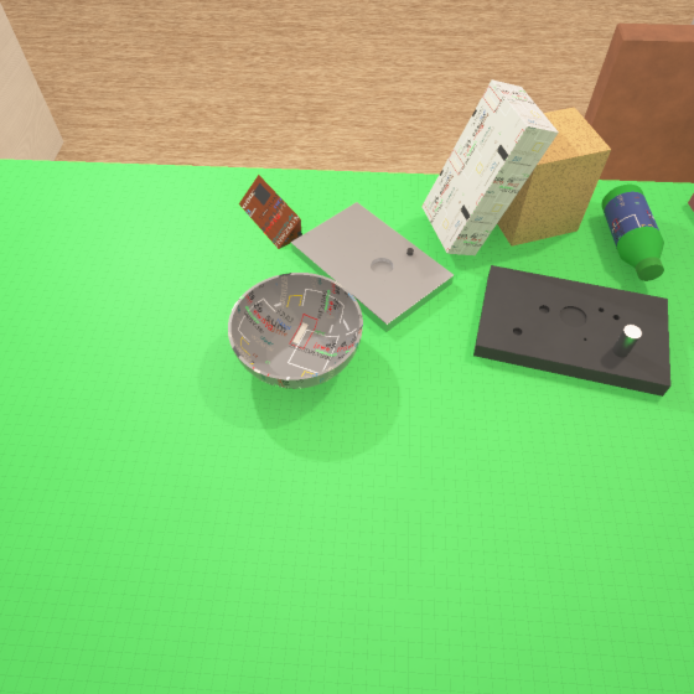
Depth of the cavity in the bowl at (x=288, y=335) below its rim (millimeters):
56 mm
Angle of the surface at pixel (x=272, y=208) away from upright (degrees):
48°
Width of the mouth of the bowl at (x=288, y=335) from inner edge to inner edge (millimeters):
143 mm
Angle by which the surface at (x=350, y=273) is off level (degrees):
0°
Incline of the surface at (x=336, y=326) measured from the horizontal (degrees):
45°
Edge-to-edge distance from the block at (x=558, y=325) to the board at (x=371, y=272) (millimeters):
42 mm
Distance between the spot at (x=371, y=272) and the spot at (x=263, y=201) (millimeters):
196 mm
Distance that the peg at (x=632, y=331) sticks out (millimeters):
37 mm
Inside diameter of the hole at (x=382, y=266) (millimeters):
30 mm
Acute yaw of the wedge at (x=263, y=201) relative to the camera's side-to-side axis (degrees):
55°
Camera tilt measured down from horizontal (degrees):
55°
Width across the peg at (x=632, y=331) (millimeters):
18 mm
